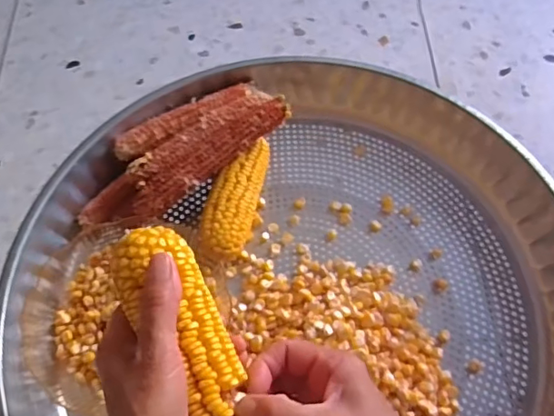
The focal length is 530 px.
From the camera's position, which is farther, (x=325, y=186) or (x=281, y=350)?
(x=325, y=186)

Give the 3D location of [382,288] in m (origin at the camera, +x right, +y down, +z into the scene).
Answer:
(0.098, 0.075, 0.494)

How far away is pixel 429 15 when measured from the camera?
1.17 metres

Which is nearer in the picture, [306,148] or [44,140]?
[306,148]

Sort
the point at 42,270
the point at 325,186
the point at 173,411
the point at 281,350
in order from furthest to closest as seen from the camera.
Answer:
1. the point at 325,186
2. the point at 42,270
3. the point at 281,350
4. the point at 173,411

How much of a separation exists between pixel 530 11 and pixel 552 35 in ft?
0.23

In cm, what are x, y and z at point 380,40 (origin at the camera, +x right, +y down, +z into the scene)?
(22.1, -35.6, 113.0)

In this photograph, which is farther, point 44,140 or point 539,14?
point 539,14

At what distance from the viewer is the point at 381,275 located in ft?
1.65

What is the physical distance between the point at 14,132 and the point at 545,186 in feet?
3.02

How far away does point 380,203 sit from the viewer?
544mm

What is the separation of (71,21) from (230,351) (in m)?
1.03

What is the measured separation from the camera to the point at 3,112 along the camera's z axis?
1040mm

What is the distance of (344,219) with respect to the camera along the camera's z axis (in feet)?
1.77

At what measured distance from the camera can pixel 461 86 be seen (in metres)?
1.07

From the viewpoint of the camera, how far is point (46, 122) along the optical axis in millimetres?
1021

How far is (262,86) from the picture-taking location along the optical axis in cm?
57.4

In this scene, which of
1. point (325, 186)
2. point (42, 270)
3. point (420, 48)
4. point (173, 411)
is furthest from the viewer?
point (420, 48)

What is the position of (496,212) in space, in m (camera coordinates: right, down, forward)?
(0.220, 0.005, 0.533)

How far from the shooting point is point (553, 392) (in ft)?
1.46

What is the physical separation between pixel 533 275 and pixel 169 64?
835 millimetres

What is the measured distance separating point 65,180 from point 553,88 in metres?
0.96

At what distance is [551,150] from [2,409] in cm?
95.5
